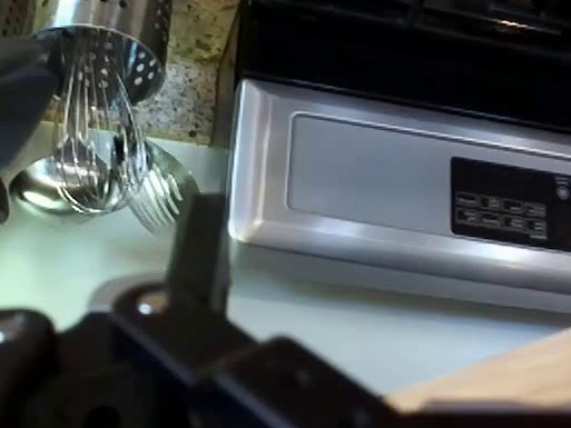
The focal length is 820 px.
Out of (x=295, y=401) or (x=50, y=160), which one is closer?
(x=295, y=401)

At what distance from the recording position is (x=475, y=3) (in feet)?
2.784

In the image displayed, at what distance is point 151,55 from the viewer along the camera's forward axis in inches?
26.90

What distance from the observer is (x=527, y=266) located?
801 millimetres

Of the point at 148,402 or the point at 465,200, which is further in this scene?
the point at 465,200

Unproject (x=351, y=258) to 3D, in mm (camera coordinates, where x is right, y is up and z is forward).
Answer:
(61, -41, 765)

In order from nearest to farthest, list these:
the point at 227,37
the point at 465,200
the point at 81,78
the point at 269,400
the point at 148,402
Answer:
the point at 269,400 < the point at 148,402 < the point at 81,78 < the point at 465,200 < the point at 227,37

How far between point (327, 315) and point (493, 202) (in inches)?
8.30

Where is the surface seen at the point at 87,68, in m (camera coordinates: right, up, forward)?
(-0.168, 0.124, 0.689)

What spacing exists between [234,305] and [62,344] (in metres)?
0.743

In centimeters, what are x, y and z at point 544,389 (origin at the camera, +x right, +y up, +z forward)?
(7.9, -5.3, 25.1)

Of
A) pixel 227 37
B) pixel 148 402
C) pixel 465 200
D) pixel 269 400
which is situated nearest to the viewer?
pixel 269 400

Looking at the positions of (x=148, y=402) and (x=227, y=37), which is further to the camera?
(x=227, y=37)

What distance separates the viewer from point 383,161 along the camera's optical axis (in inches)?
31.37

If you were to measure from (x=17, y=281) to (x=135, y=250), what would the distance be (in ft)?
0.388

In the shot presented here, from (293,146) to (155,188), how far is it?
13.9 cm

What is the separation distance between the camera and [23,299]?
802 millimetres

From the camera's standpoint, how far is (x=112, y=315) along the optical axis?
114mm

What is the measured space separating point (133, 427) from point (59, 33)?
59.1 centimetres

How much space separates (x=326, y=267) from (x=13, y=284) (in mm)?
305

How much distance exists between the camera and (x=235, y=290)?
33.91 inches

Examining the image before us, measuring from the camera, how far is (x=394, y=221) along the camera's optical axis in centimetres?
77.7

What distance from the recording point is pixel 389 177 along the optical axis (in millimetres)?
792
